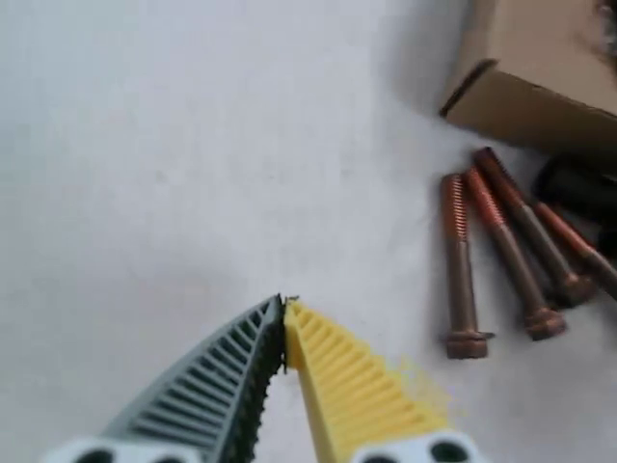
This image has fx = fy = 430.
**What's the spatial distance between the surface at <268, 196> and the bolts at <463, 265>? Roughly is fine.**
Roughly 3 inches

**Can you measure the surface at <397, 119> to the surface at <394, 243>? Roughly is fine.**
Roughly 2 inches

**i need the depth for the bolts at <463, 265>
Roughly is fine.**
Roughly 7 inches

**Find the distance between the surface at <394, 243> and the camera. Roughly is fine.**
Roughly 7 inches

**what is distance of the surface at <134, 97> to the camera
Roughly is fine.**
Roughly 7 inches

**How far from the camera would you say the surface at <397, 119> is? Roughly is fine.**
Roughly 8 inches

